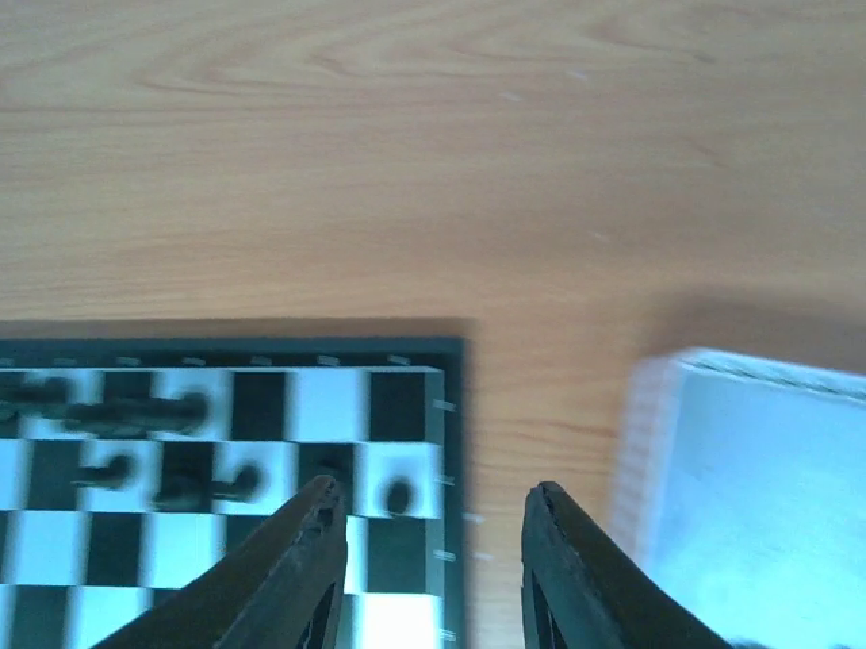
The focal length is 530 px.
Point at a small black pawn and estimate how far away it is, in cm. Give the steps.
Pixel: (110, 476)
Opposite edges: (77, 486), (132, 467)
Span in the image = √((132 − 77)² + (486 − 467)²) = 58 px
Physical span ≈ 2.6 cm
Depth = focal length × physical span / span in the image = 530 × 2.6 / 58 = 23.8 cm
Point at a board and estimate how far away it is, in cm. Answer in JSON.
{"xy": [361, 411], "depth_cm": 23.4}
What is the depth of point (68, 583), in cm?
23.1
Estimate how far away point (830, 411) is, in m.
0.234
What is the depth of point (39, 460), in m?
0.240
